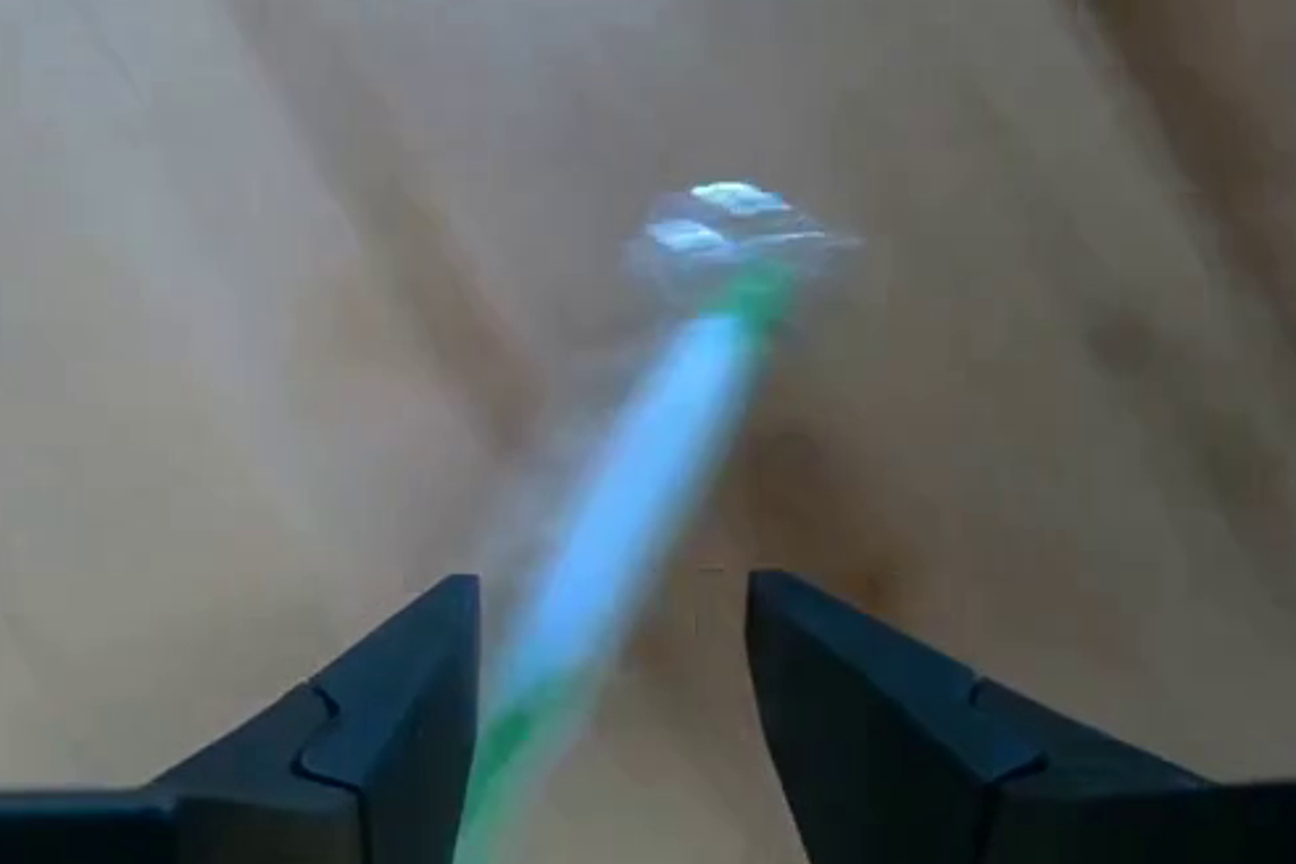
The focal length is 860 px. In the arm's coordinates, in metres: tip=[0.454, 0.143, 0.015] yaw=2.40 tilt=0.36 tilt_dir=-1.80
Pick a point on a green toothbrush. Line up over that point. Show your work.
Green toothbrush: pixel (662, 430)
Where the gripper would land: (638, 577)
Offset right in the image ≈ 0.004 m
Offset up in the image ≈ 0.021 m
Image right, in the arm's axes = (cos(yaw), sin(yaw)) = (cos(2.40), sin(2.40)) = (-0.737, 0.675)
Image up, in the arm's axes = (-sin(yaw), cos(yaw)) = (-0.675, -0.737)
Move = offset right × image right + offset up × image up = 0.004 × (-0.737, 0.675) + 0.021 × (-0.675, -0.737) = (-0.017, -0.013) m
New position = tip + move = (0.454, 0.143) + (-0.017, -0.013) = (0.437, 0.130) m
Distance to move = √((-0.017)² + (-0.013)²) = 0.021 m
Already lined up (within 0.02 m)? 0.021 ≥ 0.02, so no
